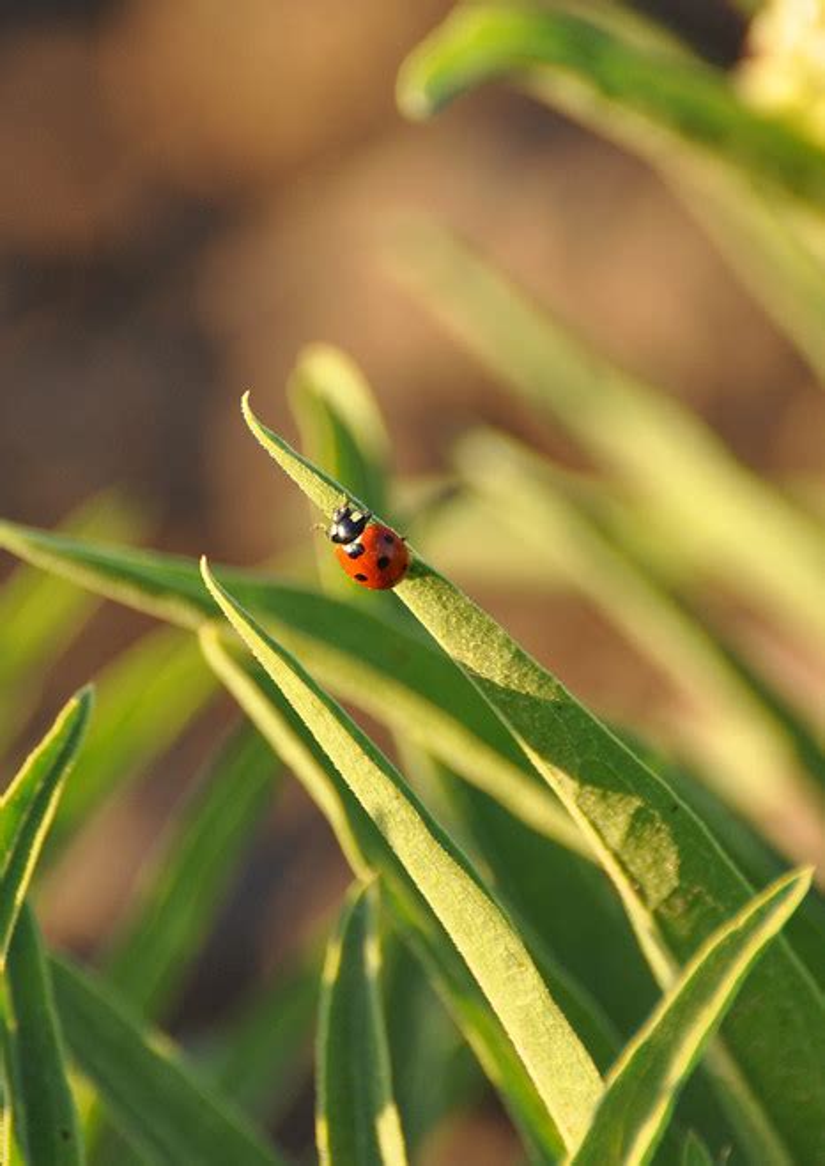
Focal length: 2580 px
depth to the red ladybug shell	0.18 meters
